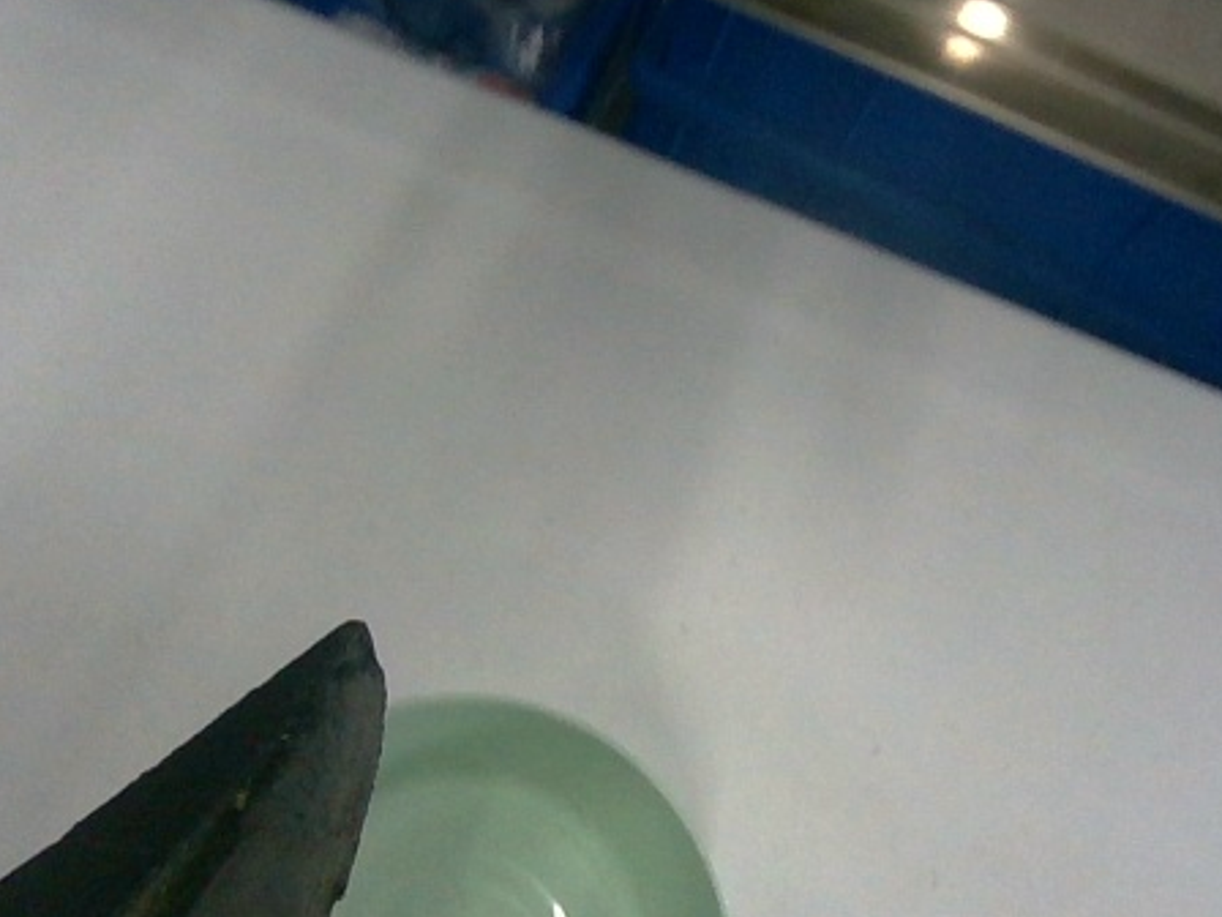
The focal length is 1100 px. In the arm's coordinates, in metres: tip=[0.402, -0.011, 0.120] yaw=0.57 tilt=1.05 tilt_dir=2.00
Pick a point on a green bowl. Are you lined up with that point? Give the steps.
Green bowl: at (525, 910)
Going straight down, the gripper lands at: (584, 886)
Offset right in the image ≈ -0.014 m
Offset up in the image ≈ -0.005 m
Image right, in the arm's axes = (cos(yaw), sin(yaw)) = (cos(0.57), sin(0.57)) = (0.842, 0.540)
Image up, in the arm's axes = (-sin(yaw), cos(yaw)) = (-0.540, 0.842)
Move = offset right × image right + offset up × image up = -0.014 × (0.842, 0.540) + (-0.005) × (-0.540, 0.842) = (-0.009, -0.012) m
Goal = tip + move = (0.402, -0.011) + (-0.009, -0.012) = (0.393, -0.023) m
Distance to move = √((-0.009)² + (-0.012)²) = 0.015 m
Lined up (within 0.02 m)? 0.015 < 0.02, so yes
